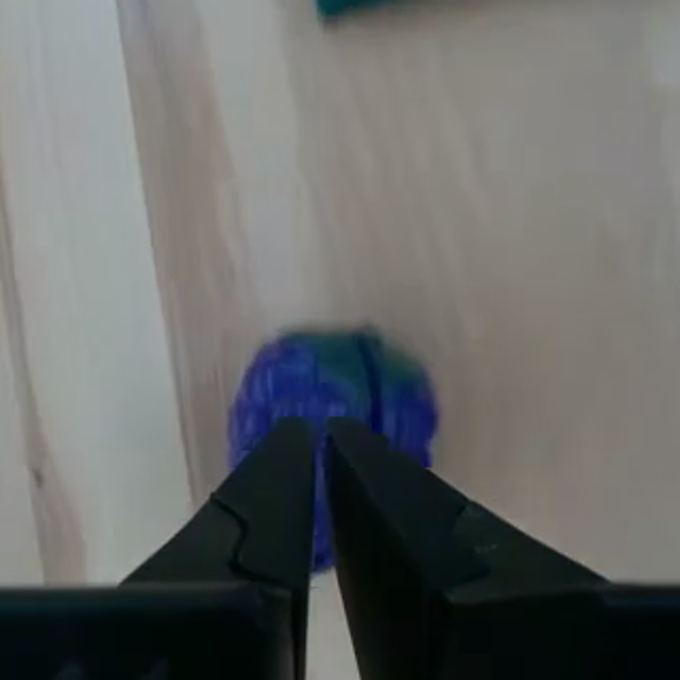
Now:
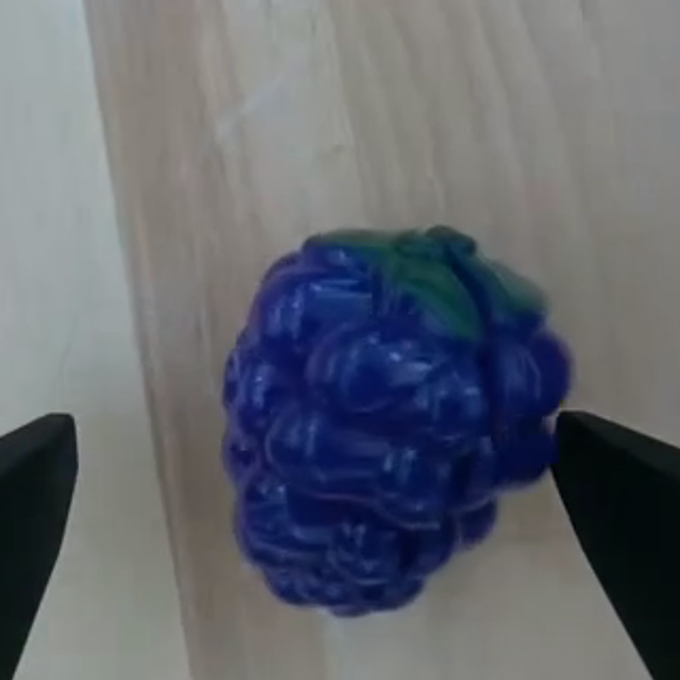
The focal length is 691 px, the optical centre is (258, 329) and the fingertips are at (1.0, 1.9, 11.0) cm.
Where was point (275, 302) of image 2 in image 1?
[257, 371]
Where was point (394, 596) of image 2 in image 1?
[325, 555]
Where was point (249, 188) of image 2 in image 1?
[251, 288]
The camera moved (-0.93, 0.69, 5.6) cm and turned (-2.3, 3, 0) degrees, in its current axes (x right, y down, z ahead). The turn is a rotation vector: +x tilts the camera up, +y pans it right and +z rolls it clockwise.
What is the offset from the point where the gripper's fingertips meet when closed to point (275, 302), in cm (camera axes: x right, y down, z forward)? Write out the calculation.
Match in image 1: (257, 371)
Lens distortion: small
Without the rotation = (257, 371) rotated by (2.3, -3, 0) degrees = (221, 343)
Parallax in x = 221 − 275 = -54 px
Pixels from centre = 221 − 258 = -37 px
Depth = (focal length × move right − pixels from centre × move ahead) / parallax = (691 × (-0.93) − (-37) × 5.6) / (-54) = (-642.63 − (-207.2)) / (-54) = -435.43 / (-54) = 8.1 cm
Right of the camera = (x − centre x) × depth / focal length = (275 − 258) × 8.1 / 691 = 0.2 cm
Down from the camera = (y − centre y) × depth / focal length = (302 − 329) × 8.1 / 691 = -0.3 cm
Offset = (right, down, depth) − fingertips = (0.2, -0.3, 8.1) − (1.0, 1.9, 11.0) = (-0.8, -2.2, -2.9) cm
Would the fingertips close on that exact spot? no
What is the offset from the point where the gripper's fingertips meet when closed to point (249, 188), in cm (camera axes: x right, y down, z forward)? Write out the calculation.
Match in image 1: (251, 288)
Lens distortion: small
Without the rotation = (251, 288) rotated by (2.3, -3, 0) degrees = (215, 260)
Parallax in y = 260 − 188 = 72 px
Pixels from centre = 260 − 329 = -69 px
Depth = (focal length × move down − pixels from centre × move ahead) / parallax = (691 × 0.69 − (-69) × 5.6) / 72 = (476.79 − (-386.4)) / 72 = 863.19 / 72 = 12.0 cm
Right of the camera = (x − centre x) × depth / focal length = (249 − 258) × 12.0 / 691 = -0.2 cm
Down from the camera = (y − centre y) × depth / focal length = (188 − 329) × 12.0 / 691 = -2.4 cm
Offset = (right, down, depth) − fingertips = (-0.2, -2.4, 12.0) − (1.0, 1.9, 11.0) = (-1.2, -4.3, 1.0) cm
Would the fingertips close on that exact spot? no
